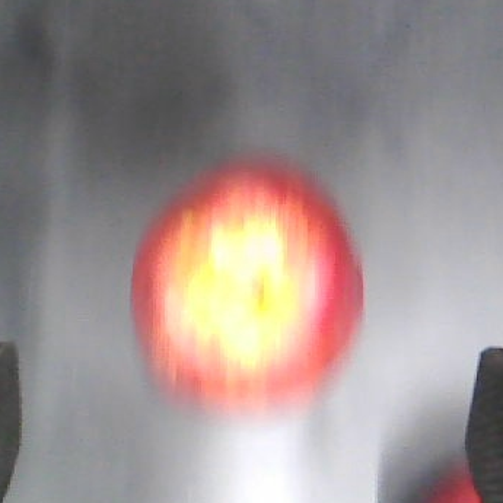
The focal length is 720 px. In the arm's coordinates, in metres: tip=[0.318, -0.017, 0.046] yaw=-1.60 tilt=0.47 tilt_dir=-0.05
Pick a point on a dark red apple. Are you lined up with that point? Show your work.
Dark red apple: pixel (247, 276)
Spot straight below the gripper: (244, 358)
Offset right in the picture ≈ 0.000 m
Offset up in the picture ≈ 0.021 m
Picture right, in the arm's axes = (cos(yaw), sin(yaw)) = (cos(-1.60), sin(-1.60)) = (-0.029, -1.000)
Picture up, in the arm's axes = (-sin(yaw), cos(yaw)) = (1.000, -0.029)
Move = offset right × picture right + offset up × picture up = 0.000 × (-0.029, -1.000) + 0.021 × (1.000, -0.029) = (0.021, -0.001) m
New position = tip + move = (0.318, -0.017) + (0.021, -0.001) = (0.339, -0.018) m
Length of the move = √(0.021² + (-0.001)²) = 0.021 m
Lined up (within 0.02 m)? 0.021 ≥ 0.02, so no
